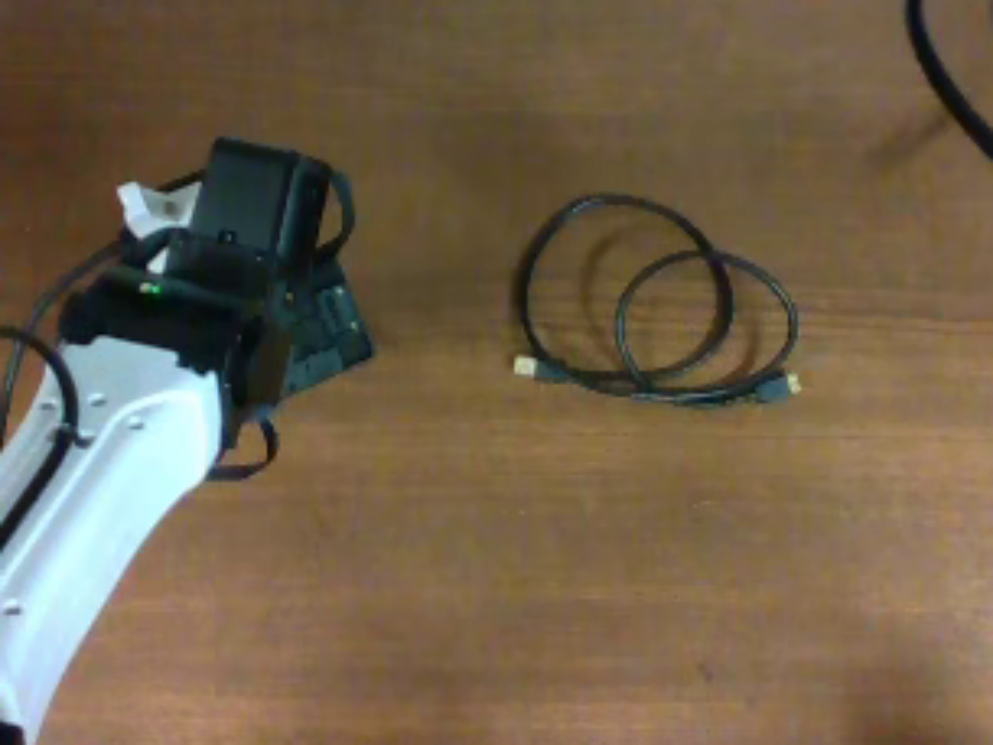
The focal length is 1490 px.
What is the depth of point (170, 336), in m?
0.59
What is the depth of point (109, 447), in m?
0.54
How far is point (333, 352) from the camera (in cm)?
79.1
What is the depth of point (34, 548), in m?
0.49
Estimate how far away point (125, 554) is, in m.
0.55
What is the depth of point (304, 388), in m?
0.79
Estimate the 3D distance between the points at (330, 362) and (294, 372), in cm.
1.9
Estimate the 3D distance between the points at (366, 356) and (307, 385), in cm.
4.1
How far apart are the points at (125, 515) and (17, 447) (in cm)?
4.5
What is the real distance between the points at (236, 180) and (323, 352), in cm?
15.1
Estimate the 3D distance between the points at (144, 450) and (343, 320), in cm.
27.4
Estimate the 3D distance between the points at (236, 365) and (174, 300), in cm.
3.7
